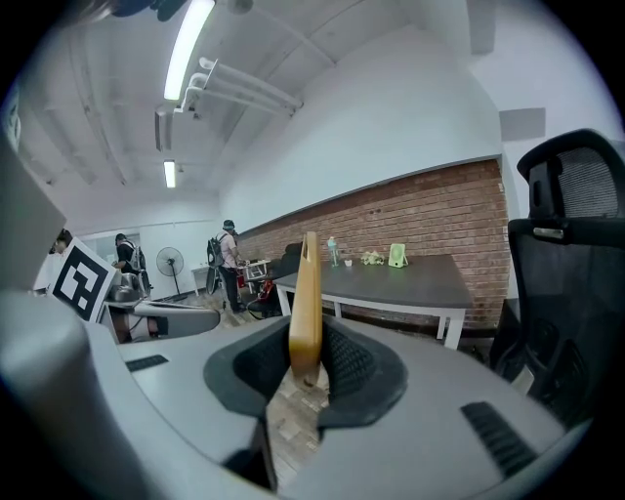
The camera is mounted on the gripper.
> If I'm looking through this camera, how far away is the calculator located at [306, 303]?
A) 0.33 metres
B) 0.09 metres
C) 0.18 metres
B
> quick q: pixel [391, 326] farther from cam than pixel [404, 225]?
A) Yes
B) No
A
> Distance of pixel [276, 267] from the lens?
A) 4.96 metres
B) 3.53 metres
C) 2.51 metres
C
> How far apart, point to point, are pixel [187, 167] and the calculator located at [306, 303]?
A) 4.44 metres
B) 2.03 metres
A
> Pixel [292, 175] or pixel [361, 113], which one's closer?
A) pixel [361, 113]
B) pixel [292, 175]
A
